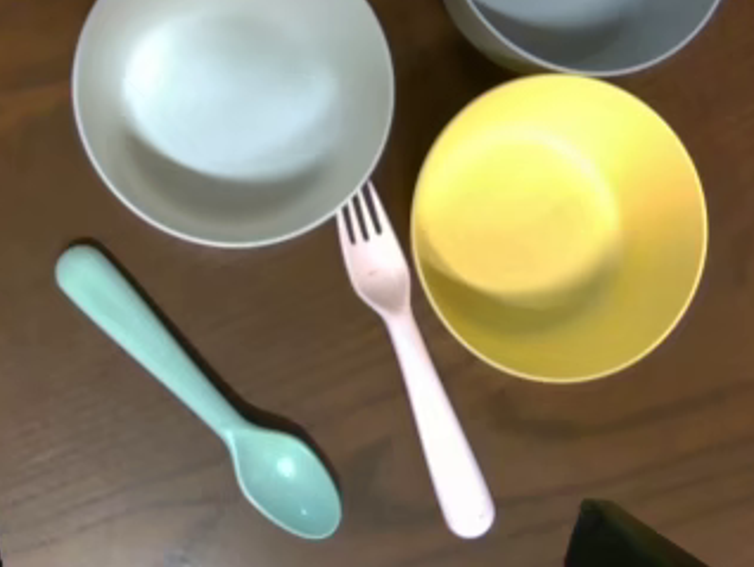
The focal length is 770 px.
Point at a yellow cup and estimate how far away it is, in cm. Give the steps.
Position in the image: (558, 228)
Edge pixels: (558, 77), (558, 380)
Apparent size = 380 - 77 = 303 px
Real size ≈ 12.0 cm
Distance = focal length * real size / apparent size = 770 * 12.0 / 303 = 30.5 cm
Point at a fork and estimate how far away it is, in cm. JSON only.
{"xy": [368, 243], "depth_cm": 33.1}
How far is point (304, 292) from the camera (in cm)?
33.3
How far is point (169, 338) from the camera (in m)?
0.323
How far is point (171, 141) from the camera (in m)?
0.327
